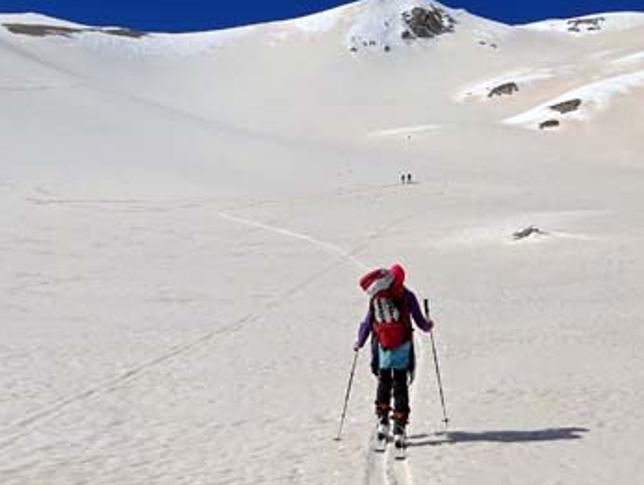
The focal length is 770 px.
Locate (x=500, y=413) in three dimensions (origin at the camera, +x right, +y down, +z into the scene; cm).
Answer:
(263, 249, 1143)

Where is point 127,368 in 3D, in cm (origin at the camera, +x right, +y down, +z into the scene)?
(-362, 232, 1467)

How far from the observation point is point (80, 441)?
1058 centimetres

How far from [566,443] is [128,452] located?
18.1ft

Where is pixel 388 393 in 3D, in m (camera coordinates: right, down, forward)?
(0.87, 1.92, 10.08)

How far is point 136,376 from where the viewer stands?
1413 cm

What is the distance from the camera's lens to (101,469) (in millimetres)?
9464

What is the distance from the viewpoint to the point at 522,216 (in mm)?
39121

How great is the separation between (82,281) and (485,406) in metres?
16.1

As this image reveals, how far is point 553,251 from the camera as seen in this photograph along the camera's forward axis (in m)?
29.0

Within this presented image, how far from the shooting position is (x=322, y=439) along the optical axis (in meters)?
10.5

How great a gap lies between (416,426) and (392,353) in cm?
168

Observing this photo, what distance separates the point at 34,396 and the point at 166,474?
14.6 feet

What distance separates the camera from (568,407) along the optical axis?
11.4 meters

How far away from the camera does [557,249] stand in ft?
96.0

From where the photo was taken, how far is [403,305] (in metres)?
10.1
